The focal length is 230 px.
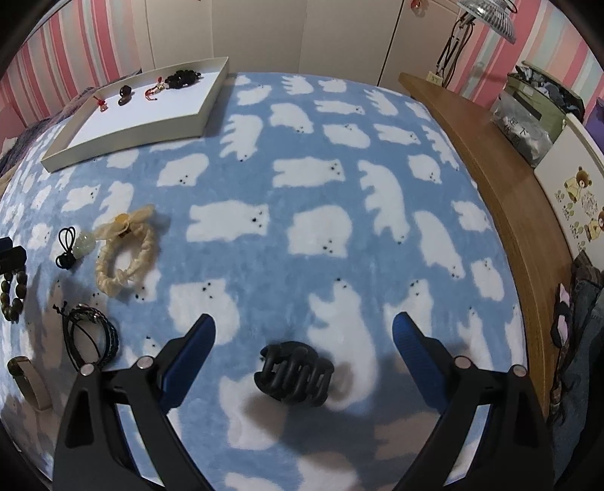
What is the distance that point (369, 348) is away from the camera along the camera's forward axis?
162 mm

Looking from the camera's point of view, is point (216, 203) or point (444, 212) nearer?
point (216, 203)

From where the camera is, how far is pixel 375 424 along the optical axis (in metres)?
0.13

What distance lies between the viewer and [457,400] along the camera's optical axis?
0.157 feet

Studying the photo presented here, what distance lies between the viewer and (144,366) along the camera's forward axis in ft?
0.20

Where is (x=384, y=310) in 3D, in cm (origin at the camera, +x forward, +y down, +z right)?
(17.7, 5.1, 6.7)

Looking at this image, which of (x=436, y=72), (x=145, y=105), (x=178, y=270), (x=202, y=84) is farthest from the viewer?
(x=436, y=72)

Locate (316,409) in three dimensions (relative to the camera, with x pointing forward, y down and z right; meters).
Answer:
(0.138, 0.116, 0.010)

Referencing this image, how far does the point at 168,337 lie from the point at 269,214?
13.6 centimetres

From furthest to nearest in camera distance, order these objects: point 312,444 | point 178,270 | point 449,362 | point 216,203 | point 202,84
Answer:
point 202,84, point 216,203, point 178,270, point 312,444, point 449,362

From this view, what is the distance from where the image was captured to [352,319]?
0.563 ft

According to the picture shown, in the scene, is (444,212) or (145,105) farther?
(145,105)

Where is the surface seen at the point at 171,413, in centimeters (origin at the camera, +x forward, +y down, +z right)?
(12.1, 12.4, -9.9)

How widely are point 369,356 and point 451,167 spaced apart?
0.937 ft

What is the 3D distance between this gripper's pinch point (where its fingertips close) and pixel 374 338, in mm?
74

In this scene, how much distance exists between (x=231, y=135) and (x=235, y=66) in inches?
36.69

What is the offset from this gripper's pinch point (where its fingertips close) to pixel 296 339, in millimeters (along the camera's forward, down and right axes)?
(32, 31, -6)

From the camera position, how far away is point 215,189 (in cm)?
21.2

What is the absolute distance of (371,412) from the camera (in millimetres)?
139

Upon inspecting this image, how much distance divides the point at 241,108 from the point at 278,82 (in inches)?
4.14

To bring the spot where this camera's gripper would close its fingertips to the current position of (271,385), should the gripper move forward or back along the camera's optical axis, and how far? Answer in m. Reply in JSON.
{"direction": "back", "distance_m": 0.019}

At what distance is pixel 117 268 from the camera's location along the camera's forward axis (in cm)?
16.4

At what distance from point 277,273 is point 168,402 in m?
0.13

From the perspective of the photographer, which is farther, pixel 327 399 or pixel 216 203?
pixel 216 203

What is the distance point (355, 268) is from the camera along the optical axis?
0.19 meters

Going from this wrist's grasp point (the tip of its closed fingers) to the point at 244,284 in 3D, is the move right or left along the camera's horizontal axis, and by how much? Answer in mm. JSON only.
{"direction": "left", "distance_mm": 46}

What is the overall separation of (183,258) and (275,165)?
0.13m
